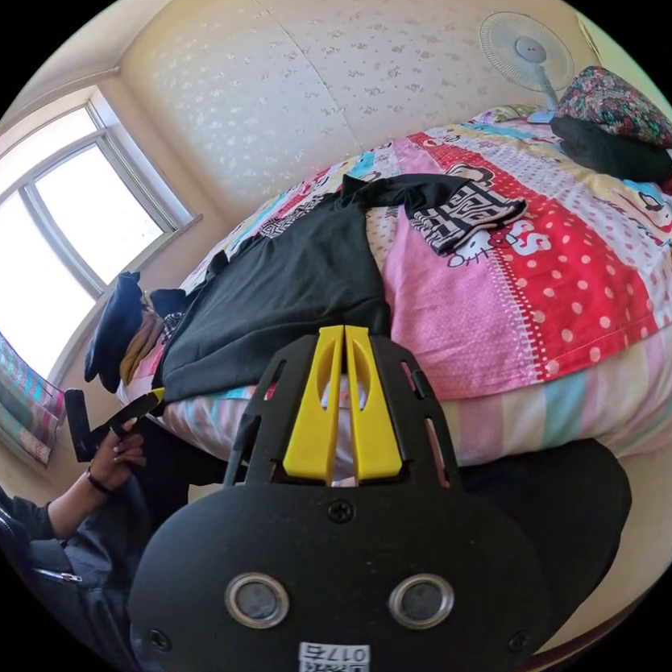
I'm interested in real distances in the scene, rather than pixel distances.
- est. distance pixel 287,396 to pixel 217,298: 45.4 centimetres.
- est. distance pixel 378,537 to pixel 350,205: 50.4 centimetres.
- est. distance pixel 479,344 to pixel 495,272: 6.7 centimetres.
- farther from camera (pixel 350,205 vs pixel 516,383): Pixel 350,205.
